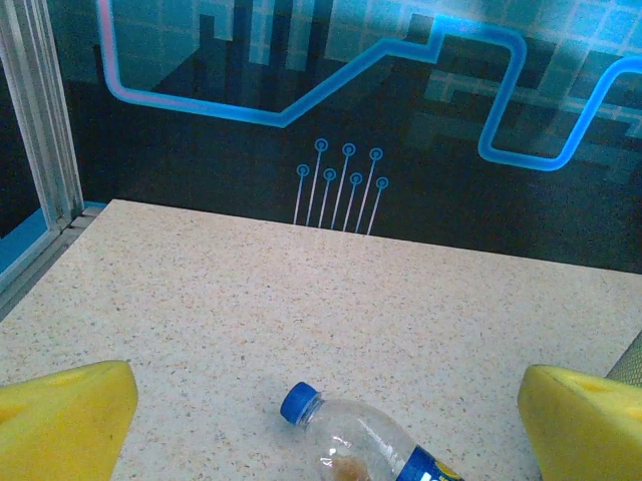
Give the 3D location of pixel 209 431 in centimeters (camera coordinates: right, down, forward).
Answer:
(-8.7, 15.0, 30.3)

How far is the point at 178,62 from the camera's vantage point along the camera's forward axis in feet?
1.487

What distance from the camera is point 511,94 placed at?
0.476m

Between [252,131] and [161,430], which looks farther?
[252,131]

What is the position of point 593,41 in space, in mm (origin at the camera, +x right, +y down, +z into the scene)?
(313, -228, 444)

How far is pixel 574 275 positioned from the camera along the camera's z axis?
591 mm

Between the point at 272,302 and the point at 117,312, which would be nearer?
the point at 117,312

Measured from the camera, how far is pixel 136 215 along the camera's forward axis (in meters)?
0.519

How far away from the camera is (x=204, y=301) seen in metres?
0.416

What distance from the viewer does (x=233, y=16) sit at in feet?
1.405

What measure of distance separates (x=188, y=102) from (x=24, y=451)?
1.568ft

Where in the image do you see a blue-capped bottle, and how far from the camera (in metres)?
[351,452], 0.266 metres

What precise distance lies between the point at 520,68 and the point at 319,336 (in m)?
0.390

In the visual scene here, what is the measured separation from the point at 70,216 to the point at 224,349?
319mm

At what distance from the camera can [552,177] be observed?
1.758 ft

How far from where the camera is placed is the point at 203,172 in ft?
1.729

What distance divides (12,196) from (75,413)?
510 millimetres

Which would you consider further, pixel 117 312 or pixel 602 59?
pixel 602 59
